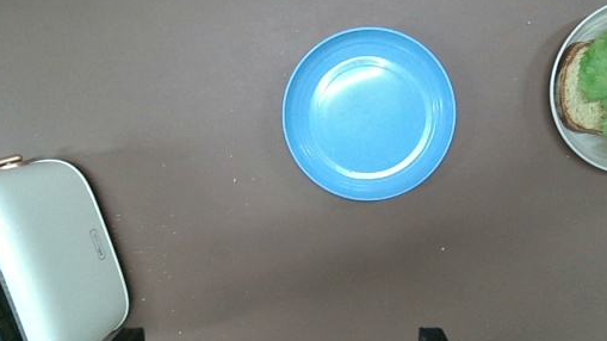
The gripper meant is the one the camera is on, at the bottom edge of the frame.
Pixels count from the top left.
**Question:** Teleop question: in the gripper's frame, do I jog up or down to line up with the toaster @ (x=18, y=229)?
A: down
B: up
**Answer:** A

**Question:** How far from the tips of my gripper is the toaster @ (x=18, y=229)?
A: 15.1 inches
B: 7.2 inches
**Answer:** A

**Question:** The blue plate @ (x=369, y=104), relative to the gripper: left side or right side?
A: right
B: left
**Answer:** A

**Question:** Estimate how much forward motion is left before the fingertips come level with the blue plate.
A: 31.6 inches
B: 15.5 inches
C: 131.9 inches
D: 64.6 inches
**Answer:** B

